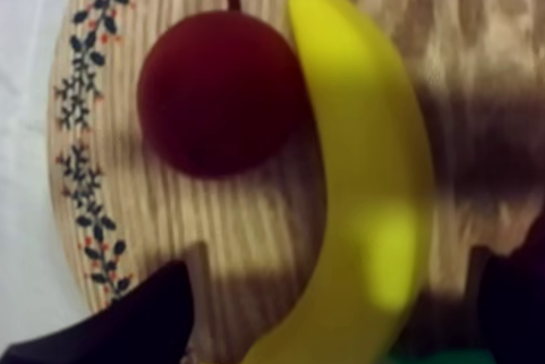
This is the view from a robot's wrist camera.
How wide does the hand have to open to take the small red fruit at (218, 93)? 4.9 cm
